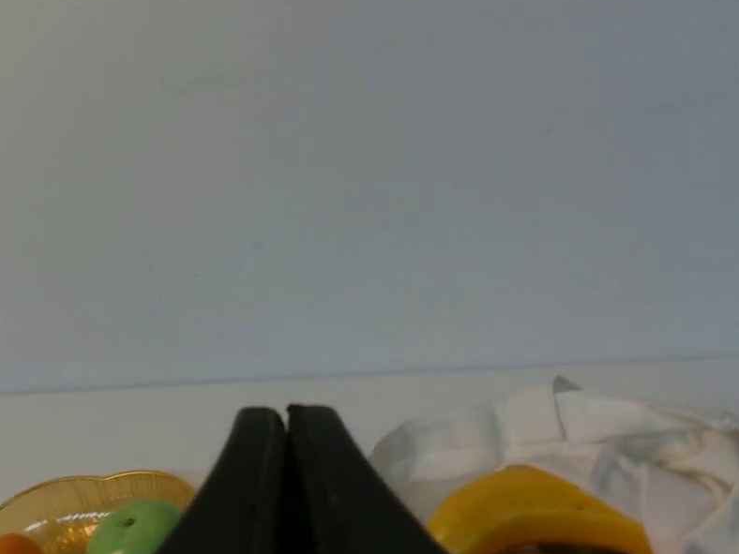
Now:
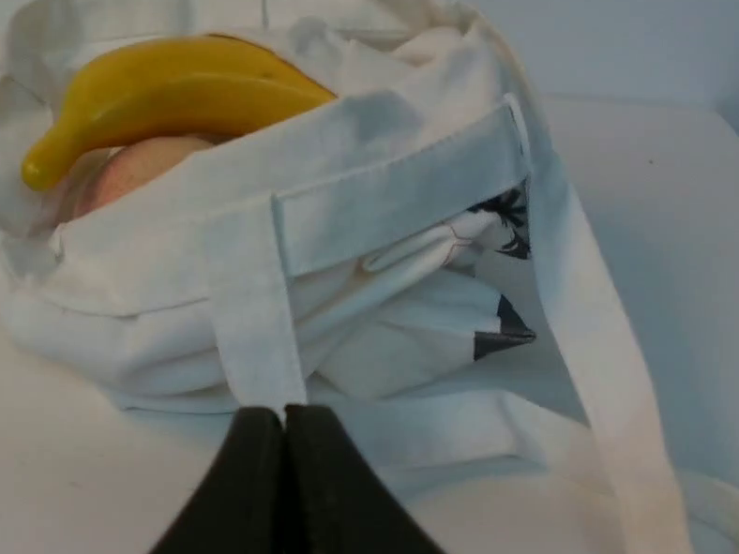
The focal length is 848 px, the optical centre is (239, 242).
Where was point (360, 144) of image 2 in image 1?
out of view
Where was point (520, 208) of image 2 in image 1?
out of view
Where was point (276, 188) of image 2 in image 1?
out of view
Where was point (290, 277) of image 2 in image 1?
out of view
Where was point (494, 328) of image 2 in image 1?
out of view
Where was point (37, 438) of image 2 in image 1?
out of view
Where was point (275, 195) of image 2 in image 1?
out of view
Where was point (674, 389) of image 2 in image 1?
out of view
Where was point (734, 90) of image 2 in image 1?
out of view
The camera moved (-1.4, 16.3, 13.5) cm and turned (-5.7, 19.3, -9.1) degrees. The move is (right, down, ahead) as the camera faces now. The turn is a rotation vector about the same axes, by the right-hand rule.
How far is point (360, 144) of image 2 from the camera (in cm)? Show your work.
Match in image 1: out of view, so can't triangulate
Depth by eye ~ 25.6 cm
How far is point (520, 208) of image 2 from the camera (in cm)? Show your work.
Match in image 1: out of view, so can't triangulate
Depth by eye ~ 29.2 cm
